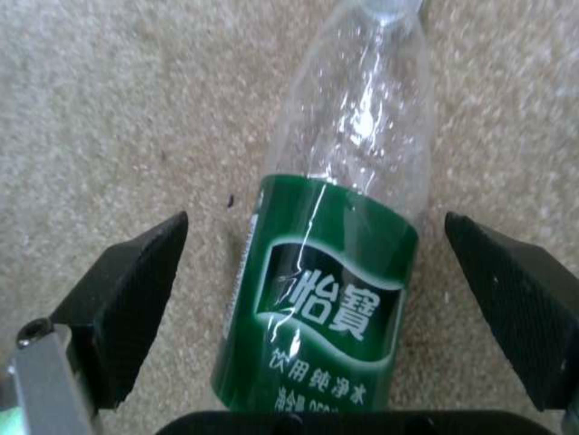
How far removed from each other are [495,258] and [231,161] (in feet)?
0.382

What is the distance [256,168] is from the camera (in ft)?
0.491

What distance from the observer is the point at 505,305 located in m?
0.086

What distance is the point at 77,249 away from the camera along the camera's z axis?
159 millimetres

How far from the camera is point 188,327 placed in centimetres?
14.8

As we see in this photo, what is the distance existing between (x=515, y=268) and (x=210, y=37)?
6.09 inches

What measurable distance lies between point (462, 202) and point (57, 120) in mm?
219

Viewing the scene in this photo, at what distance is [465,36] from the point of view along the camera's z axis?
0.135 m

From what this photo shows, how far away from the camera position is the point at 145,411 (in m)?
0.148

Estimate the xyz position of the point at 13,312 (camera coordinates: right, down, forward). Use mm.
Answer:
(-157, 41, 167)

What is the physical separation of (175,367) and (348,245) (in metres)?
0.107

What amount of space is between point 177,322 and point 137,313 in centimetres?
6.8

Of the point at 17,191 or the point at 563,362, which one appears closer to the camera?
the point at 563,362

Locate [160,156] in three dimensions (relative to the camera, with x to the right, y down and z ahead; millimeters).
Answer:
(-69, -24, 156)

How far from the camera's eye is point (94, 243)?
0.516 ft

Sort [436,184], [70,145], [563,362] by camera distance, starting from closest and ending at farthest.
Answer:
[563,362]
[436,184]
[70,145]

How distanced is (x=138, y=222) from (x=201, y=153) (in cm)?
4.4

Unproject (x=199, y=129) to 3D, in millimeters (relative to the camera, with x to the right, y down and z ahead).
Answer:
(-47, -34, 155)

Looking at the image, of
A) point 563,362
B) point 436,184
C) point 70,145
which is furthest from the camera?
point 70,145

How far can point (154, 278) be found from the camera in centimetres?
9.3

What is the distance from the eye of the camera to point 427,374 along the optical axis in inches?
4.98

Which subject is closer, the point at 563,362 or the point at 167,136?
the point at 563,362

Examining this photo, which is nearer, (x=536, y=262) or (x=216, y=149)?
(x=536, y=262)
